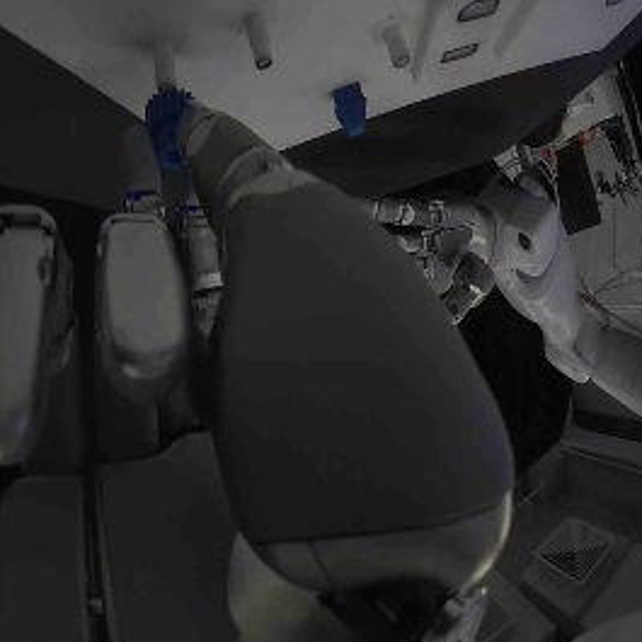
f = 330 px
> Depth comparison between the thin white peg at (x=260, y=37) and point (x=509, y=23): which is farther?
Point (x=509, y=23)
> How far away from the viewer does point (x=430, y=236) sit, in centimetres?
~30.5 centimetres
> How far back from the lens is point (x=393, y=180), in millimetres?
~529 millimetres
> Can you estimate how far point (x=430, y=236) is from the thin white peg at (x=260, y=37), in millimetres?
~238 millimetres
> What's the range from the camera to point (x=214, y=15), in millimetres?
~97 millimetres
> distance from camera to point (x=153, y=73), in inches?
~4.5 inches
